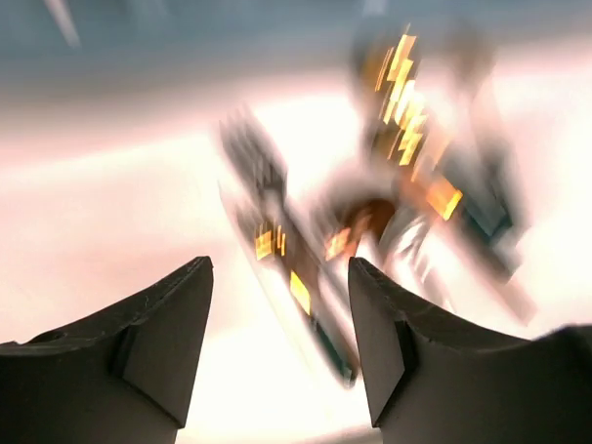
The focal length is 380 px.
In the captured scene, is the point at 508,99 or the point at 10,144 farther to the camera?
the point at 508,99

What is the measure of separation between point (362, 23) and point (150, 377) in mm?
252

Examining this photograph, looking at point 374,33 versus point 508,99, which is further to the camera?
point 508,99

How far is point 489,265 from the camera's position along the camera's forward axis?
0.335 meters

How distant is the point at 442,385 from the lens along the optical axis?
56 millimetres

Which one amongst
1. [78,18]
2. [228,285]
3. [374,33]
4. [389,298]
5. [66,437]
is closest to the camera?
[66,437]

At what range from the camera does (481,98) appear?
0.948 ft

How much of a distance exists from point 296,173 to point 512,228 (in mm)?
198

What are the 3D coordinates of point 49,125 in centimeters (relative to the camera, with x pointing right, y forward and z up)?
(-15.4, 23.5, 6.0)

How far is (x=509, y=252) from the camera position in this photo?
0.335 metres

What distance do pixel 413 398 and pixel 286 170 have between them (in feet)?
0.716

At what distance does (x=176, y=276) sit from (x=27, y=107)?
190 millimetres

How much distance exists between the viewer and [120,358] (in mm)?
71

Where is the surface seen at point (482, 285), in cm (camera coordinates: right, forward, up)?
(16.6, 34.0, -5.7)

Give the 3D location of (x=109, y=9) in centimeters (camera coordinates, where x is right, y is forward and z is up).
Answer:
(-11.0, 22.3, 12.6)

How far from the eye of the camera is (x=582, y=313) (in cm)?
37.7

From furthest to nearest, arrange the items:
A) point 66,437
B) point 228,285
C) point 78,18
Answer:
1. point 228,285
2. point 78,18
3. point 66,437

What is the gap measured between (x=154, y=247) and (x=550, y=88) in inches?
12.79

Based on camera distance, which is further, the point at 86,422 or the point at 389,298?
the point at 389,298

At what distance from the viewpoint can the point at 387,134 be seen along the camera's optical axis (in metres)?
0.282

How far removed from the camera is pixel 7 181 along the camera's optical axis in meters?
0.238

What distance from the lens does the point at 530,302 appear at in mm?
359

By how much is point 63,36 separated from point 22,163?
8.2 centimetres
